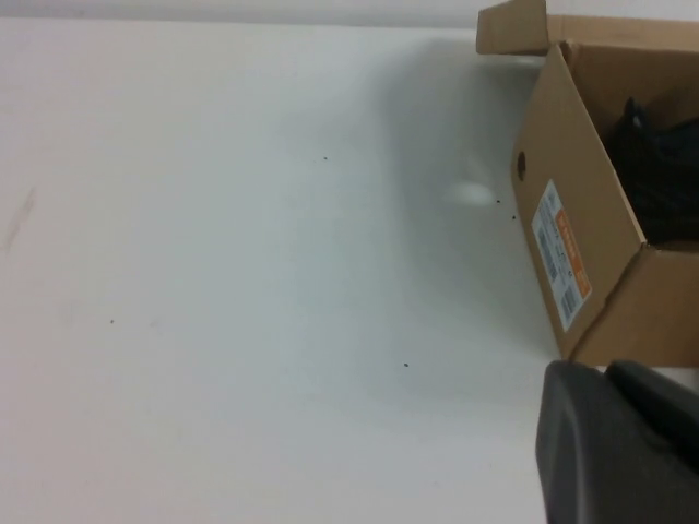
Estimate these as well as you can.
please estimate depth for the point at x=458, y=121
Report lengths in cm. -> approx. 63.5 cm
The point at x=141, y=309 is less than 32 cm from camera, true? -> no
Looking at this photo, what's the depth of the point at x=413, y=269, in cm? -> approx. 50.9 cm
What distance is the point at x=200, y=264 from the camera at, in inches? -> approx. 19.3 in
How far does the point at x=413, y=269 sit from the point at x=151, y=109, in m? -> approx. 0.284 m
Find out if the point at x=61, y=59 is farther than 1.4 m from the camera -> no
